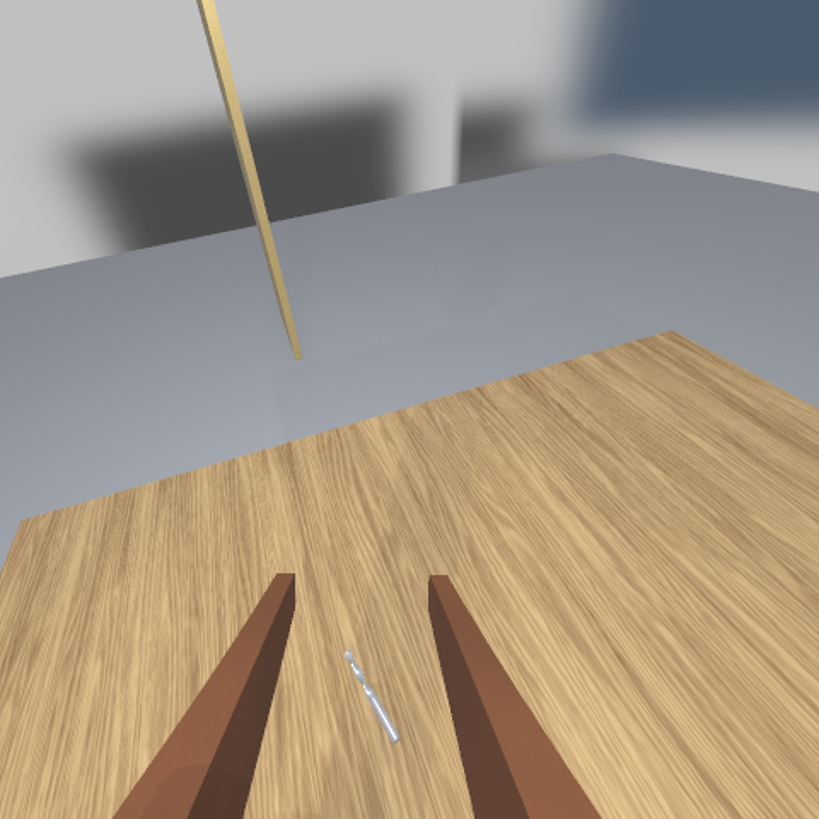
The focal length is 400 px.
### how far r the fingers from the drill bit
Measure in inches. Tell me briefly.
The drill bit is 8 inches away.

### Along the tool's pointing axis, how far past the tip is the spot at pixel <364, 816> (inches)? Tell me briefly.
4 inches more.

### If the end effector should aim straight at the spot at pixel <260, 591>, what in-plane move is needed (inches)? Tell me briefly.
About 4 inches left and 5 inches down.

